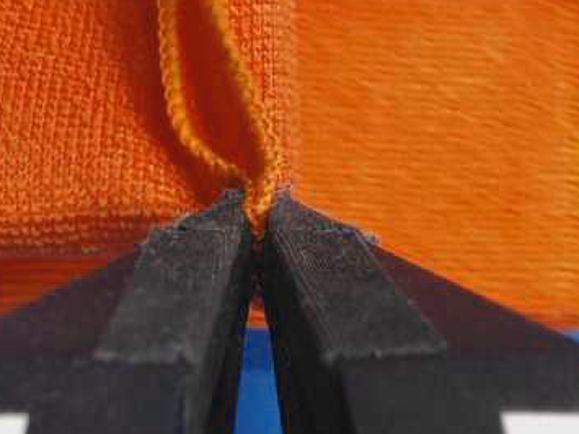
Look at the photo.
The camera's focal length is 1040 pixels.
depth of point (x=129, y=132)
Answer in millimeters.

Approximately 167 mm.

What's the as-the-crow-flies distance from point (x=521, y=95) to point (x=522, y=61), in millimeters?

Approximately 8 mm.

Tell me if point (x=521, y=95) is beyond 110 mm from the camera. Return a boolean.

True

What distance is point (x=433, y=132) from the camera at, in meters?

Approximately 0.204 m.

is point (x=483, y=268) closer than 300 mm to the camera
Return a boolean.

True

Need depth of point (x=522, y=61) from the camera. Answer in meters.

Approximately 0.210 m.

